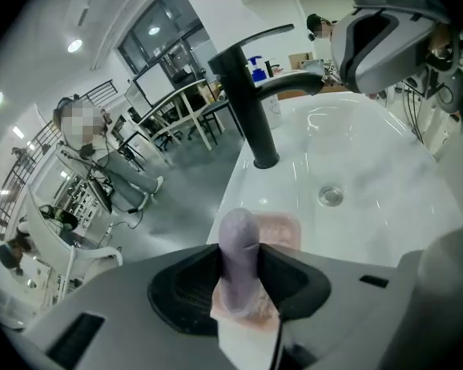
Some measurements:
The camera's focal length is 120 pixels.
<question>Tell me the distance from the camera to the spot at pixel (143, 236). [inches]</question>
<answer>39.6 inches.</answer>
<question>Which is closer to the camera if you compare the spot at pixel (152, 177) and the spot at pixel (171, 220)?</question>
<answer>Should be the spot at pixel (171, 220).</answer>
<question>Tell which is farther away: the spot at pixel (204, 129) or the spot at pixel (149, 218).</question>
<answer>That would be the spot at pixel (204, 129).</answer>
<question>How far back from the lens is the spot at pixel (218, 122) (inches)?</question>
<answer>That's 63.5 inches.</answer>
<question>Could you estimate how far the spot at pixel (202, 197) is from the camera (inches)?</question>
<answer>39.2 inches, roughly.</answer>
